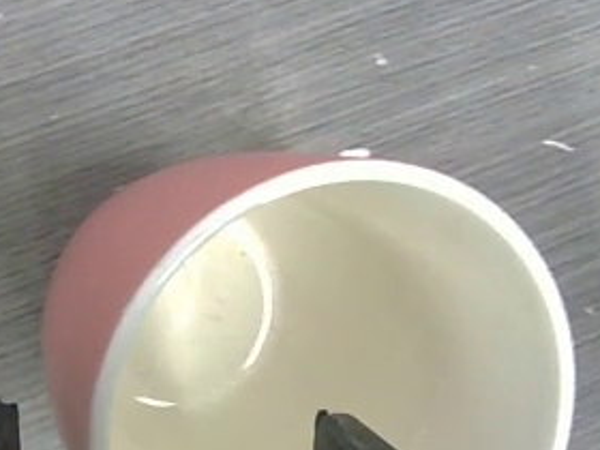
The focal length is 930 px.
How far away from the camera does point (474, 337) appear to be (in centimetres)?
17.3

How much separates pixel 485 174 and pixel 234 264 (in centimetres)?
8.1

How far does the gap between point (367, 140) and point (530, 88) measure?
2.03 inches

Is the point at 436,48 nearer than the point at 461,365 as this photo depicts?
No

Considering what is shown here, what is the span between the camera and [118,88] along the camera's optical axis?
22.5 centimetres

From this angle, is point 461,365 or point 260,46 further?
point 260,46

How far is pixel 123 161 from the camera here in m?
0.227

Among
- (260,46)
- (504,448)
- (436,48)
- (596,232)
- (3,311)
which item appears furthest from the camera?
(596,232)

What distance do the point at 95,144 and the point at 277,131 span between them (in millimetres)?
48

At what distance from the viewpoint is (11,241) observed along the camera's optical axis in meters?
0.218

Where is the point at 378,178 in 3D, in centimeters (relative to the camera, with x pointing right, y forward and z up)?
(1.1, 14.1, 0.7)

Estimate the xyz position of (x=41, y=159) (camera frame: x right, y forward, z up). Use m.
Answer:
(-0.062, 0.219, 0.016)

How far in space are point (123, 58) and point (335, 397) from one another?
0.095 meters

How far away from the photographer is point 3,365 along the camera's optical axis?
0.720ft

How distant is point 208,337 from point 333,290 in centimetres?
3.6

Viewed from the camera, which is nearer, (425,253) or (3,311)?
(425,253)

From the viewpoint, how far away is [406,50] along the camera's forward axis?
0.255 metres

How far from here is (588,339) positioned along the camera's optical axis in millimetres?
291

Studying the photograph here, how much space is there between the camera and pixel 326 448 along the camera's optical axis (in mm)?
130

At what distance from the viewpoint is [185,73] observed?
231 millimetres

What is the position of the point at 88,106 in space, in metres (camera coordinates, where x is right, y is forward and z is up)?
(-0.051, 0.222, 0.029)

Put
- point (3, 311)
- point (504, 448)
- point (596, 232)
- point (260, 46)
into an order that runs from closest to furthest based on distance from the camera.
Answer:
1. point (504, 448)
2. point (3, 311)
3. point (260, 46)
4. point (596, 232)

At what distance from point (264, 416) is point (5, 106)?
0.316ft
